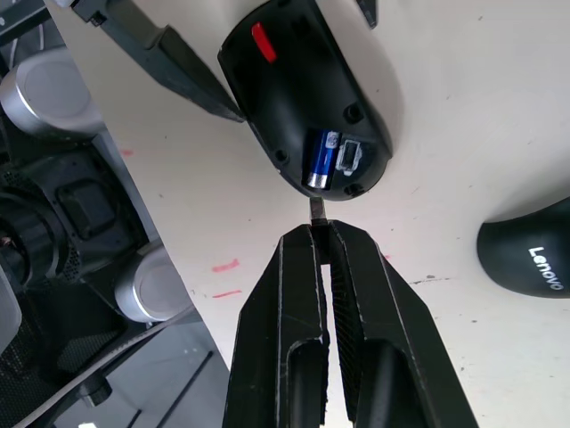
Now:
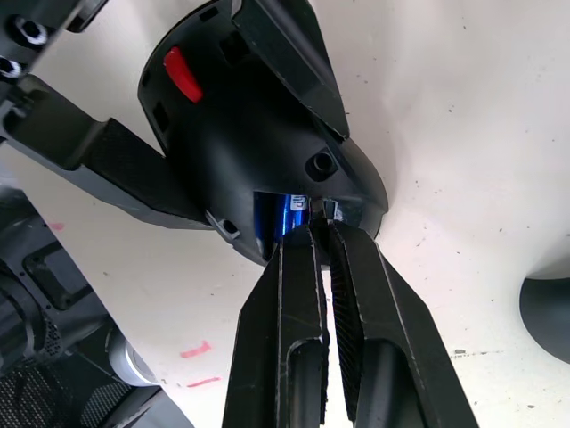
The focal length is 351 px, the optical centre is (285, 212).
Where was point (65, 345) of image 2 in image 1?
[81, 272]
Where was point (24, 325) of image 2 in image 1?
[52, 246]
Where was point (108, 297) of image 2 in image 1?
[161, 213]
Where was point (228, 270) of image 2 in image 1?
[266, 198]
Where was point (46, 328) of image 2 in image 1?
[69, 254]
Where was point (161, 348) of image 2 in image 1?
[197, 260]
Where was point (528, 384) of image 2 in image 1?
[475, 305]
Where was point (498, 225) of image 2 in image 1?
[469, 182]
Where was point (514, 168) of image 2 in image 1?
[485, 141]
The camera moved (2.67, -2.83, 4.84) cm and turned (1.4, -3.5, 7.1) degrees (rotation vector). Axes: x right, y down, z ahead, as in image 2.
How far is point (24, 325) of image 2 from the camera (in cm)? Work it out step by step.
In image 1: (52, 246)
Lens distortion: small
Without the rotation = (52, 246) rotated by (-1.4, 3.5, -7.1) degrees = (87, 280)
Disparity in x = 87 - 24 = 63 px
Pixels from centre = 87 - 285 = -198 px
Depth = (focal length × move right - pixels from centre × move ahead) / disparity = (351 × 2.67 - (-198) × 4.84) / 63 = (937.17 - (-958.32)) / 63 = 1895.49 / 63 = 30.1 cm
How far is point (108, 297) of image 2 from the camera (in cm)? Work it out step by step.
In image 1: (161, 213)
Lens distortion: small
Without the rotation = (161, 213) rotated by (-1.4, 3.5, -7.1) degrees = (186, 235)
Disparity in x = 186 - 108 = 78 px
Pixels from centre = 186 - 285 = -99 px
Depth = (focal length × move right - pixels from centre × move ahead) / disparity = (351 × 2.67 - (-99) × 4.84) / 78 = (937.17 - (-479.16)) / 78 = 1416.33 / 78 = 18.2 cm
